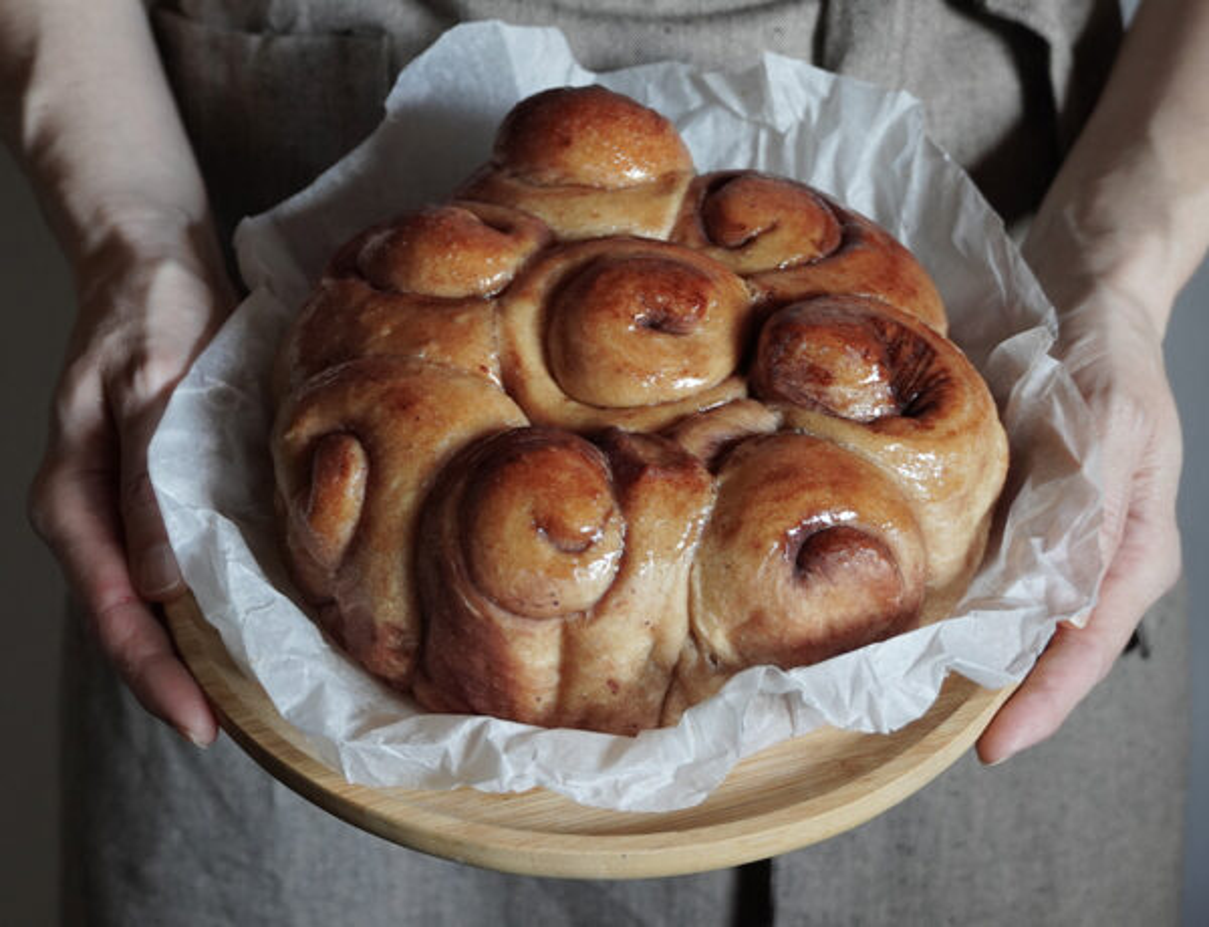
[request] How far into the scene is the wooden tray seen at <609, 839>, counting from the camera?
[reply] 0.619 m
